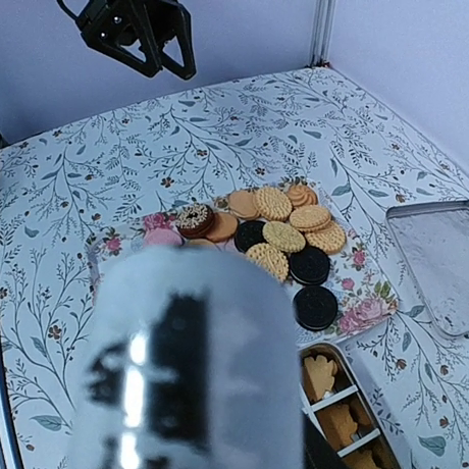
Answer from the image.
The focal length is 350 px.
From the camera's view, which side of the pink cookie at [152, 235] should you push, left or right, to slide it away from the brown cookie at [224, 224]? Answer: right
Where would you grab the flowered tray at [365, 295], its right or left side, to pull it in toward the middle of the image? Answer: left
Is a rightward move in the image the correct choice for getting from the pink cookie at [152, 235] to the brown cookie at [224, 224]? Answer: yes
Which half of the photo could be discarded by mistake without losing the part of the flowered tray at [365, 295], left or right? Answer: left
